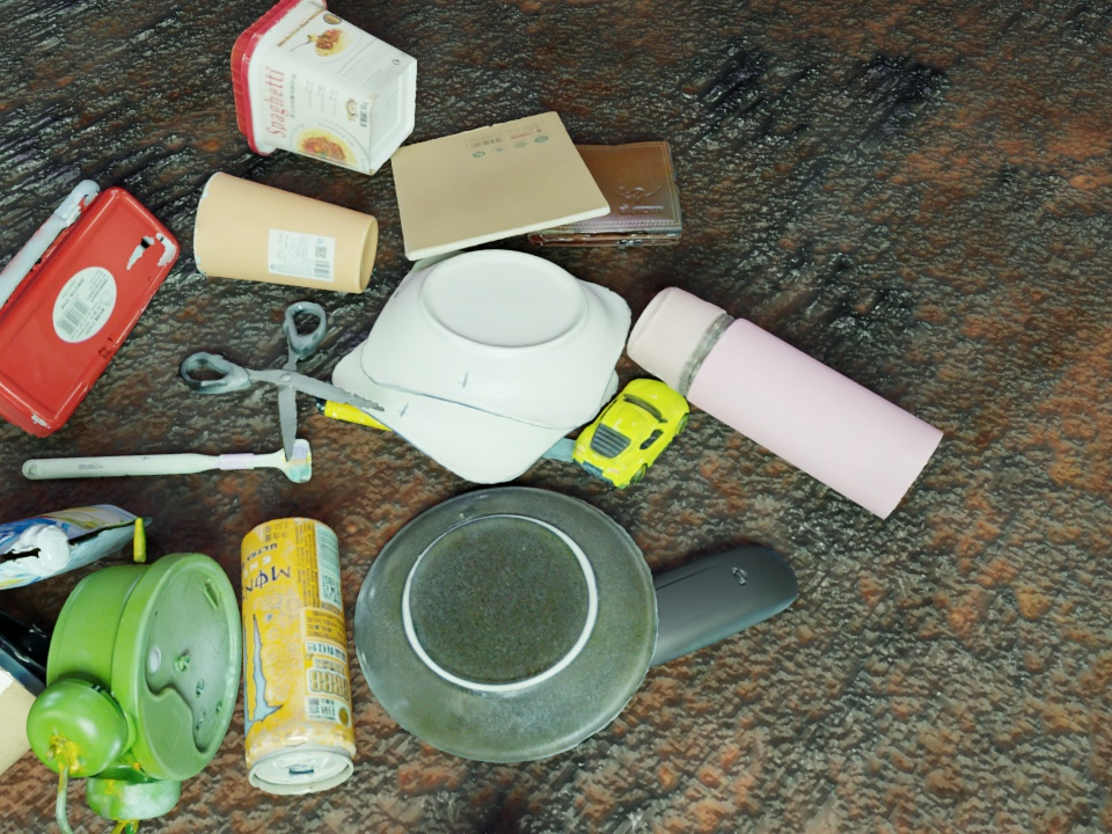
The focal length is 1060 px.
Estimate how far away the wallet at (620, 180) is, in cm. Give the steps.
Edges: (528, 235), (681, 235)
Actual size parallel to the image plane: about 12.3 cm
Apparent size = 681 - 528 = 153 px
Distance = focal length * actual size / apparent size = 1060 * 12.3 / 153 = 85.2 cm
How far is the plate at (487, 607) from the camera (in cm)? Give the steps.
Edges: (352, 624), (659, 624)
Actual size parallel to the image plane: about 17.8 cm
Apparent size = 659 - 352 = 307 px
Distance = focal length * actual size / apparent size = 1060 * 17.8 / 307 = 61.5 cm
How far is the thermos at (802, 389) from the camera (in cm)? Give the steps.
Edges: (642, 313), (917, 478)
Actual size parallel to the image plane: about 21.1 cm
Apparent size = sqrt((917 - 642)^2 + (478 - 313)^2) = 321 px
Distance = focal length * actual size / apparent size = 1060 * 21.1 / 321 = 69.7 cm
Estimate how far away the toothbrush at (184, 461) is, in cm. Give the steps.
Edges: (27, 461), (311, 461)
Actual size parallel to the image plane: about 18.7 cm
Apparent size = 311 - 27 = 284 px
Distance = focal length * actual size / apparent size = 1060 * 18.7 / 284 = 69.8 cm
